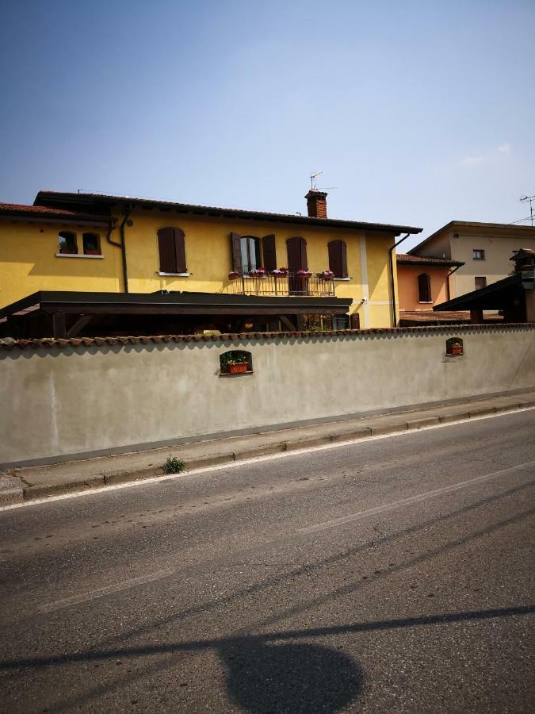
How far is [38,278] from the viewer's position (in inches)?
571

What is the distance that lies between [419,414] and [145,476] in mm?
7578

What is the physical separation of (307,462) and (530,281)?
46.5 ft

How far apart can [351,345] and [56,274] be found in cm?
992

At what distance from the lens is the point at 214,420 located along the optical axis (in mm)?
9703

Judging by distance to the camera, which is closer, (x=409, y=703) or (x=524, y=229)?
(x=409, y=703)

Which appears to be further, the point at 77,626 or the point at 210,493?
the point at 210,493

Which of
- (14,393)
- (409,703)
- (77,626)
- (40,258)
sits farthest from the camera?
(40,258)

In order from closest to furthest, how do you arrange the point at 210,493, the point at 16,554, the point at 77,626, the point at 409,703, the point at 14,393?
the point at 409,703 < the point at 77,626 < the point at 16,554 < the point at 210,493 < the point at 14,393

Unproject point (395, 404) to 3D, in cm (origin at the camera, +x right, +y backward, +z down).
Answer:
(355, -1248, 133)

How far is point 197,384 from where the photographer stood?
9.53 m

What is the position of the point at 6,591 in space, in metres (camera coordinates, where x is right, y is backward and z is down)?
(-2.12, -3.66, 1.91)

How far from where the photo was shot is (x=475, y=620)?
2.96 metres

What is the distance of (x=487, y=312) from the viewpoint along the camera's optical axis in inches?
1200

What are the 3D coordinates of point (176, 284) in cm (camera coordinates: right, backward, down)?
(-340, -1673, -270)

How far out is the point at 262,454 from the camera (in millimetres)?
8562

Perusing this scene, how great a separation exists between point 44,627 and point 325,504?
318cm

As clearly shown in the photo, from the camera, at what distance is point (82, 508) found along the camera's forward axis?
5.85m

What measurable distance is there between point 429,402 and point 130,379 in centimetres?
869

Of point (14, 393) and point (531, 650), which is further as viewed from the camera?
point (14, 393)

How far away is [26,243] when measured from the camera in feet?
47.1

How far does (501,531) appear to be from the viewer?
4.34m

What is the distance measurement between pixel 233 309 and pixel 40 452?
6.30 metres
